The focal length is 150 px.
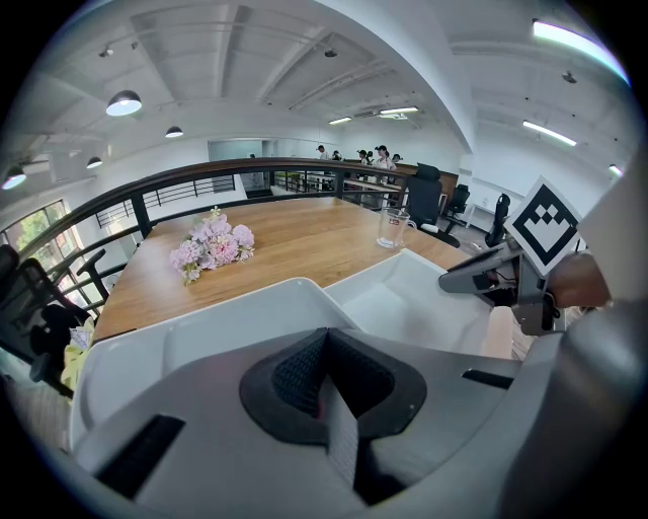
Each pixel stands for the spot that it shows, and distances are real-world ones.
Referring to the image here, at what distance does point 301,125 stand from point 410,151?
4.378 metres

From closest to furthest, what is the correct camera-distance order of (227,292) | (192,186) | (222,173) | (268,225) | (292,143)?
(227,292) → (268,225) → (222,173) → (192,186) → (292,143)

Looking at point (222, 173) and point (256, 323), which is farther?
point (222, 173)

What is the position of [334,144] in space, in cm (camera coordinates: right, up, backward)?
(43.8, 503.6, -598.1)

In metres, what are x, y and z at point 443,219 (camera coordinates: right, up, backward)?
(3.894, 1.207, -4.198)

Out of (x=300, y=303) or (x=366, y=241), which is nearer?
(x=300, y=303)

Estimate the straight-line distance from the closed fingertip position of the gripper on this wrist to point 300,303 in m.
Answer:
0.068

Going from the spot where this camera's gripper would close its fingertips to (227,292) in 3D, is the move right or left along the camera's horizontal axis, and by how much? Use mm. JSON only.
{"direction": "left", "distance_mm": 177}

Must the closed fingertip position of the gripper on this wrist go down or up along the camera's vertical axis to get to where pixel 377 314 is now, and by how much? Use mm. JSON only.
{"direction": "down", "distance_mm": 33}

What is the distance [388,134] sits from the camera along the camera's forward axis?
15.585ft

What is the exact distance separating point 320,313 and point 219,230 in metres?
0.272

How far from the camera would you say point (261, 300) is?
0.479 feet

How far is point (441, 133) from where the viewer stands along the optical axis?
356.9 cm

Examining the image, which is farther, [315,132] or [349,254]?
[315,132]

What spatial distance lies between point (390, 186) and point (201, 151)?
19.391 ft

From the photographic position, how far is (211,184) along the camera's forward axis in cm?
435.1

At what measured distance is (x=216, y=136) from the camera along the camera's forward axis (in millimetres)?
3699

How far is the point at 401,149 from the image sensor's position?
4672mm

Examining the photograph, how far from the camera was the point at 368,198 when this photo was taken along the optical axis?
324.1cm

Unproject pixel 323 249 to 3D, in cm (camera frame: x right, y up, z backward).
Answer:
(-0.3, 1.6, -38.4)

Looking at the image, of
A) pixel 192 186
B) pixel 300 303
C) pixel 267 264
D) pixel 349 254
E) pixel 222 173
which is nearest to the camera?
pixel 300 303

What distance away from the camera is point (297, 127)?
197.36 inches

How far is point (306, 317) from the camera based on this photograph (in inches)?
6.56

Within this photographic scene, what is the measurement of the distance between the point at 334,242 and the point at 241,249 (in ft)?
0.784

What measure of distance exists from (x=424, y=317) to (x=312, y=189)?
4.814m

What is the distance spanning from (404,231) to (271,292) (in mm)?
559

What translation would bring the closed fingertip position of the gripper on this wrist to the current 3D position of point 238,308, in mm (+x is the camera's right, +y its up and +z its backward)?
(-93, 2, -25)
